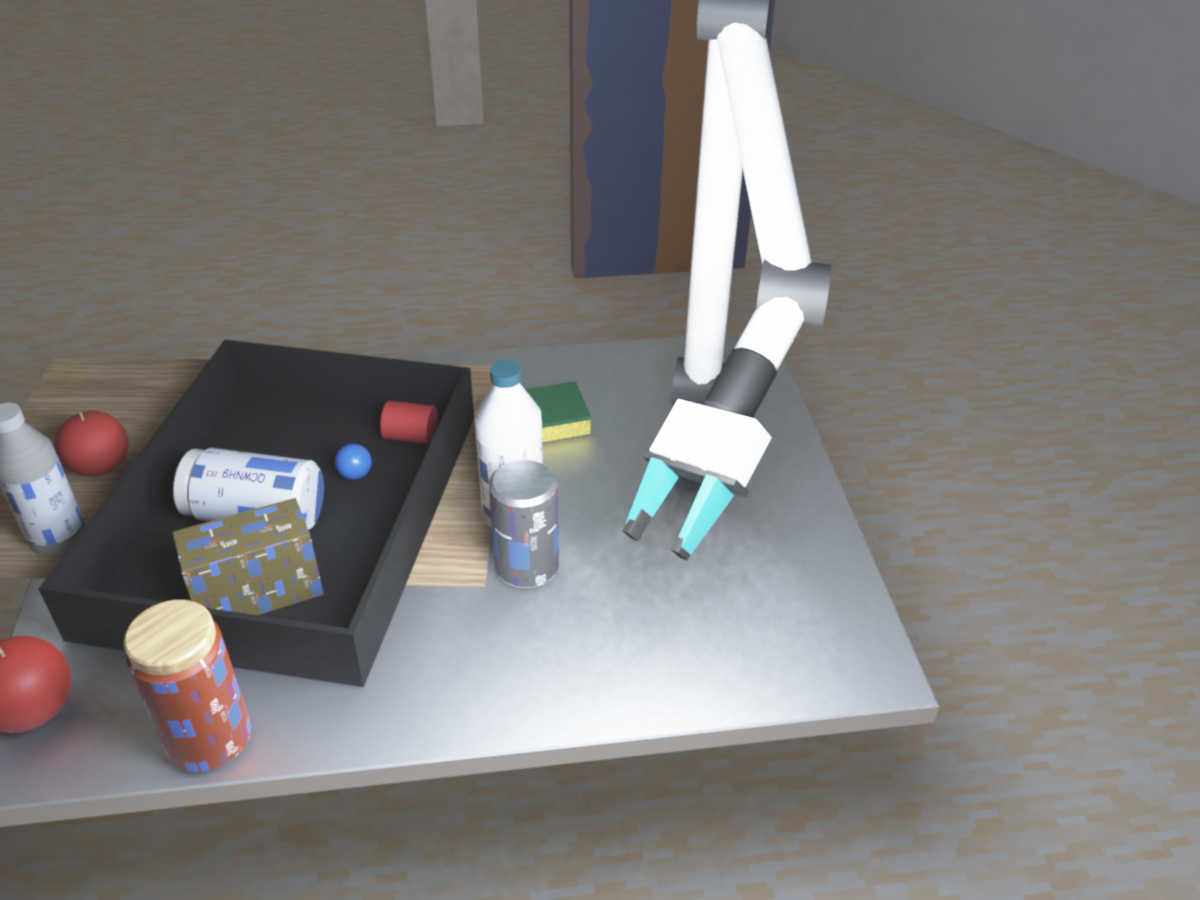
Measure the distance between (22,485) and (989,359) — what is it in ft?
6.71

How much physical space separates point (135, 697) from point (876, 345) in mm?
1915

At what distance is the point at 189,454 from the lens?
1140 millimetres

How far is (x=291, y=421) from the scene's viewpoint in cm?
129.8

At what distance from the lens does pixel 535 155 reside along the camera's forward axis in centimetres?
323.4

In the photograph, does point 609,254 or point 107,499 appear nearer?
point 107,499

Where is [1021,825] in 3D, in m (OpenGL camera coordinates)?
(0.621, -0.553, -1.614)

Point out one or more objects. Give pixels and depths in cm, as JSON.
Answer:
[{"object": "can", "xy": [525, 523], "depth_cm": 104.5}, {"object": "cylinder", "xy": [409, 422], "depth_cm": 124.2}]

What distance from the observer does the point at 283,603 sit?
1078 millimetres

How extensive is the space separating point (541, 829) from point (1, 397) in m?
1.56

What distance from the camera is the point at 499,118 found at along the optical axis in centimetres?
342.3

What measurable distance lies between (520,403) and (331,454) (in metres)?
0.29

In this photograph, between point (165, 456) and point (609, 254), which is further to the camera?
point (609, 254)

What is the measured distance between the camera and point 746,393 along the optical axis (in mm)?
891

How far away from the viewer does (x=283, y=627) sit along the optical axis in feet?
3.20

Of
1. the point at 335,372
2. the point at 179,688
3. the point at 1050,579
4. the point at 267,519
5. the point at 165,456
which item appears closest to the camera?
the point at 179,688

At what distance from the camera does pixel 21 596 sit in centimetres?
192.4

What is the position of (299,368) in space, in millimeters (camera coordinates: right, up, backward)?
(-356, 97, -1300)
